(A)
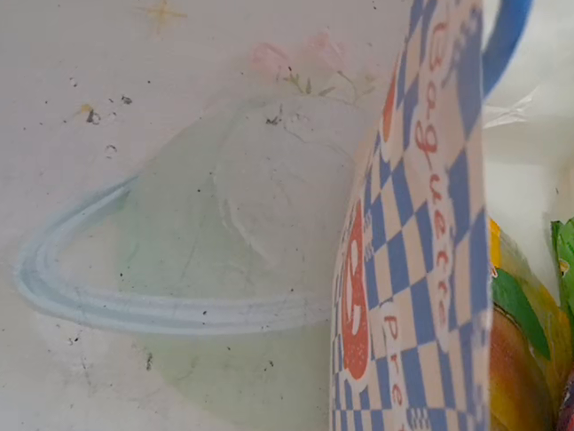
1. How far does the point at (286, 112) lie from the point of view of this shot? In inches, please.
15.7
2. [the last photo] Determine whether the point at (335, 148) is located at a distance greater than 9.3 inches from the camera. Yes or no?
Yes
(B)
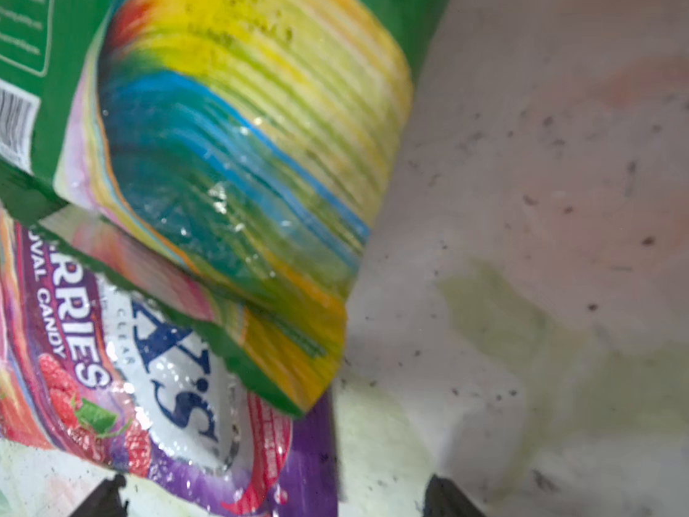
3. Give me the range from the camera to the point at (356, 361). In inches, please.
4.3
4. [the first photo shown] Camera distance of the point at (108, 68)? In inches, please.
15.9
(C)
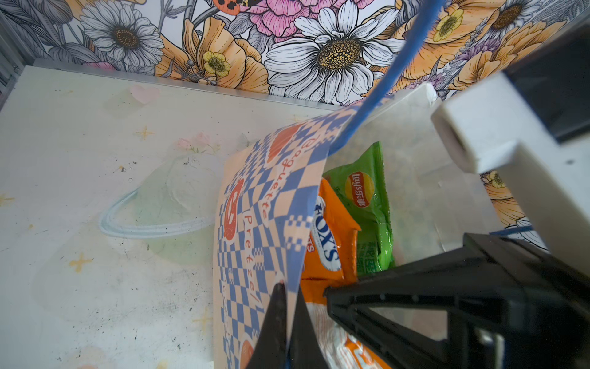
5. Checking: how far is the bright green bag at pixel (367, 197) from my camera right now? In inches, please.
8.9
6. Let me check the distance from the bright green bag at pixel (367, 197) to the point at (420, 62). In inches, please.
20.6
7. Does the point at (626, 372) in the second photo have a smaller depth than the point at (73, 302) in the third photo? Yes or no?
Yes
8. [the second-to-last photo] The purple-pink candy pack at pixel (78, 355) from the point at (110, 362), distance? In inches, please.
0.5
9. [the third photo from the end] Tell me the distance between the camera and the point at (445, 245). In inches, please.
3.5
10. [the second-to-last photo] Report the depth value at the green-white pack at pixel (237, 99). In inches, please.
2.5
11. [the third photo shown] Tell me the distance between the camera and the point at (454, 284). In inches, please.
3.3
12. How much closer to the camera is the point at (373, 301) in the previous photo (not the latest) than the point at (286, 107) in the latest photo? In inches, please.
17.3
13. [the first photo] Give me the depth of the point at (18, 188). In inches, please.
14.7
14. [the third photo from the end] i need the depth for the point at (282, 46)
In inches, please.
16.4
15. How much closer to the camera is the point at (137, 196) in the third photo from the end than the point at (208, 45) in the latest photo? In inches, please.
2.4
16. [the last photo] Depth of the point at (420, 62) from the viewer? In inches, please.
21.8
